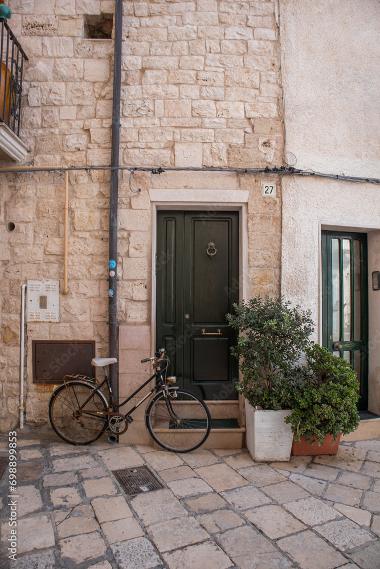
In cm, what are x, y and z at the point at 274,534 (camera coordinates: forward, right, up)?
(229, 56, -166)

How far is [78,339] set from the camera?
389 cm

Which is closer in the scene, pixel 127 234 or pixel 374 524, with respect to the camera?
pixel 374 524

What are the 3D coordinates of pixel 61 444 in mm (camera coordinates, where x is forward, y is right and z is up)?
(3666, -1363, -1705)

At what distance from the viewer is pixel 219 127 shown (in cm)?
391

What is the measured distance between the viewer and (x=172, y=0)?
12.9 ft

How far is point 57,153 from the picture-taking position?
3949 millimetres

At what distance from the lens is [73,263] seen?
3.90 m

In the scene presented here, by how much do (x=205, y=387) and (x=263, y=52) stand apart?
154 inches

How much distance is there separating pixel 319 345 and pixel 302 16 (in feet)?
12.5

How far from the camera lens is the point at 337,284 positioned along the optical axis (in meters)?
4.32

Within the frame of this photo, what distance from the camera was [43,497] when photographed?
2.70 meters

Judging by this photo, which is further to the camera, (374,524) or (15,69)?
(15,69)

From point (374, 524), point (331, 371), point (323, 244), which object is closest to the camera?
point (374, 524)

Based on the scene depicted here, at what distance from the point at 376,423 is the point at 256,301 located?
2153mm

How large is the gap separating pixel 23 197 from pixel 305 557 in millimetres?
4171

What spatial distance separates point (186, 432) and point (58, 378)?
60.7 inches

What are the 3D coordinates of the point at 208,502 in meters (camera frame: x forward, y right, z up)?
(2.64, 0.14, -1.68)

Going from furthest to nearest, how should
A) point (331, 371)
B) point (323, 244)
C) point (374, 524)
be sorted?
point (323, 244) → point (331, 371) → point (374, 524)

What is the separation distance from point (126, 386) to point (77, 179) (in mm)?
2392

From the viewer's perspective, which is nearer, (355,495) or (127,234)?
(355,495)

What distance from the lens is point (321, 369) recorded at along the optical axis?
348cm

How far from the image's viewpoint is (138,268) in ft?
12.7
